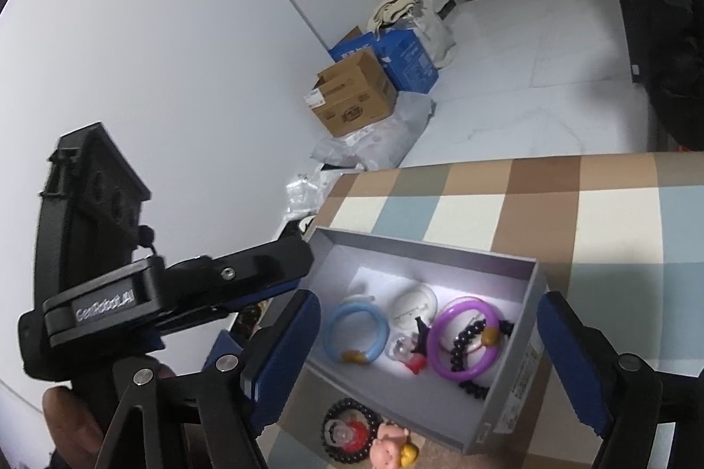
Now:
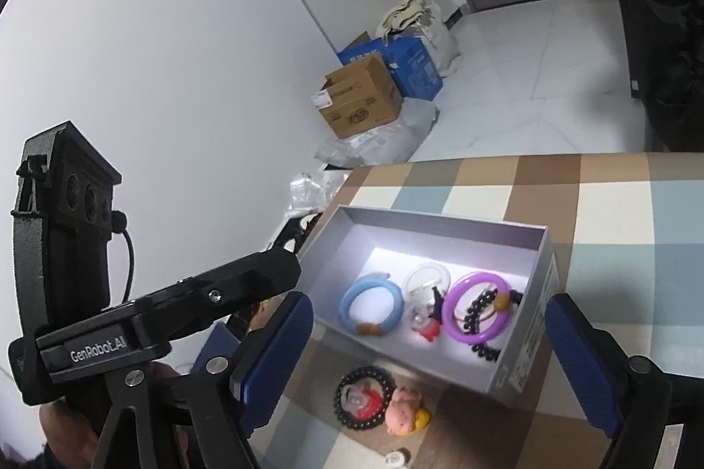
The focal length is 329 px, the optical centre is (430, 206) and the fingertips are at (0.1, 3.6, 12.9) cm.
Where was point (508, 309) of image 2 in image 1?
[498, 343]
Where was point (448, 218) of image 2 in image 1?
[427, 245]
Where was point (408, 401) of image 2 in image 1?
[394, 438]
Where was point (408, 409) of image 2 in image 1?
[393, 447]
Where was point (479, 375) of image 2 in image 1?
[466, 415]
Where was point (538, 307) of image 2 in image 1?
[528, 348]
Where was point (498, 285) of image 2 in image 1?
[487, 315]
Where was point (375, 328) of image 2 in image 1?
[360, 357]
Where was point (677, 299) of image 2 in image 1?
[687, 326]
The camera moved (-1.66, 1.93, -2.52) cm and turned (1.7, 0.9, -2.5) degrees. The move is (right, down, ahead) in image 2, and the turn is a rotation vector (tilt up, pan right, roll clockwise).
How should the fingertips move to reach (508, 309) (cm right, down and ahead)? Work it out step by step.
Match in image 1: (498, 343)
Lens distortion: too large to triangulate
Estimated depth ≈ 19.8 cm
Right of the camera ≈ 5.0 cm
Down from the camera ≈ 6.6 cm
Offset = (right, down, depth) − fingertips = (5.0, 6.6, 19.8) − (0.1, 3.6, 12.9) = (4.9, 3.0, 6.9) cm
Is that point where the fingertips would close? no
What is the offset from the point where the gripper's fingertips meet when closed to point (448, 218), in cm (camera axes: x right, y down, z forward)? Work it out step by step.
Match in image 1: (427, 245)
Lens distortion: small
With the camera's turn undone = (427, 245) rotated by (-1.7, -0.9, 2.5) degrees = (420, 255)
Shift in y = 255 − 218 = 37 px
Pixels from centre = 255 − 206 = 49 px
Depth = (focal length × move down − pixels from centre × move ahead) ÷ shift = (329 × 1.93 − 49 × (-2.52)) ÷ 37 = (634.97 − (-123.48)) ÷ 37 = 758.45 ÷ 37 = 20.5 cm
Right of the camera = (x − centre x) × depth ÷ focal length = (448 − 430) × 20.5 ÷ 329 = 1.1 cm
Down from the camera = (y − centre y) × depth ÷ focal length = (218 − 206) × 20.5 ÷ 329 = 0.7 cm
Offset = (right, down, depth) − fingertips = (1.1, 0.7, 20.5) − (0.1, 3.6, 12.9) = (1.0, -2.9, 7.6) cm
Is that point where the fingertips would close? no
